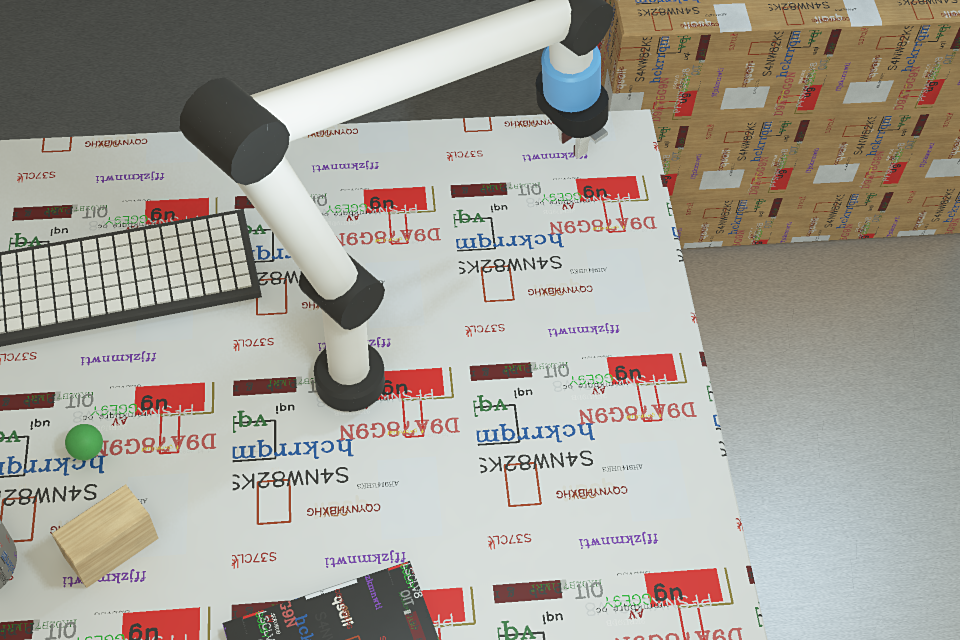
Operator: distance from camera to the ball @ [83, 442]? Round it. Tell me briefly.
Robot: I'd estimate 1.4 m.
Operator: Can you tell how far the block @ [105, 535] is from the camera? Round it. Tell me briefly.
Robot: Depth: 1.4 m.
Operator: Judging from the image, how far is the point at [838, 210] from the block @ [105, 535]? Round it. Tell me briefly.
Robot: I get 1.9 m.
